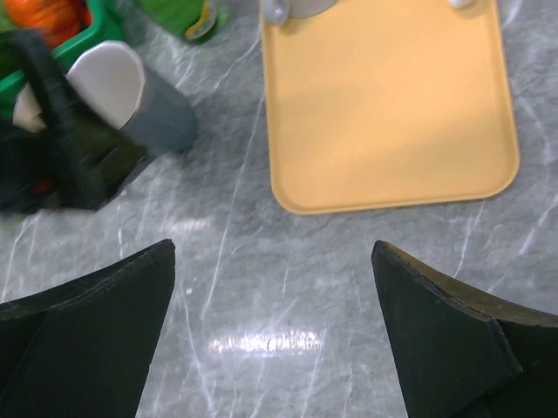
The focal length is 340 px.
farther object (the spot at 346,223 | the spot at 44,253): The spot at 44,253.
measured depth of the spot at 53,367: 2.9 inches.
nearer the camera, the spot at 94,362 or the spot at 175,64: The spot at 94,362.
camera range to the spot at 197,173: 15.0 inches.
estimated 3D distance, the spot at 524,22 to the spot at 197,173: 13.8 inches.
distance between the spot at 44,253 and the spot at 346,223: 14.8 inches.
